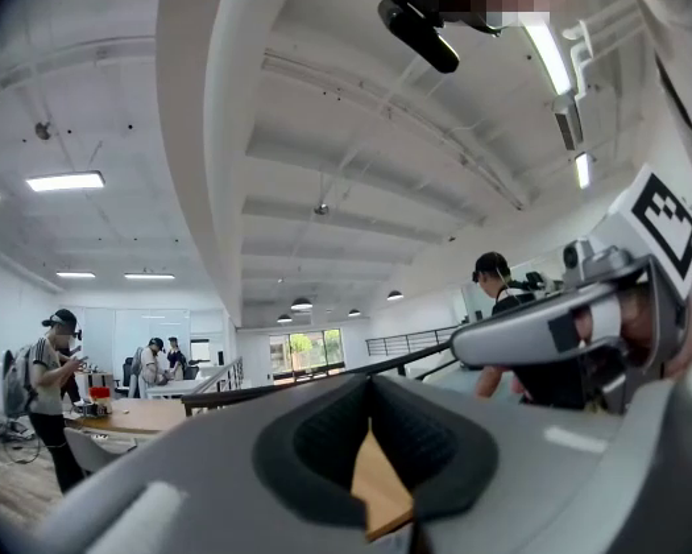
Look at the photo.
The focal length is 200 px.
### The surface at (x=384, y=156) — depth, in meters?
2.58 m

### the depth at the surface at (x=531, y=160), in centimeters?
234 cm

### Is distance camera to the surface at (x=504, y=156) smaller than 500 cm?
yep

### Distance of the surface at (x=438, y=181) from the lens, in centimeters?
316 cm

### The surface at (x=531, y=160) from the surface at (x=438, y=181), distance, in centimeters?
182 cm

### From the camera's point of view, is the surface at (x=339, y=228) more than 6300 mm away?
nope

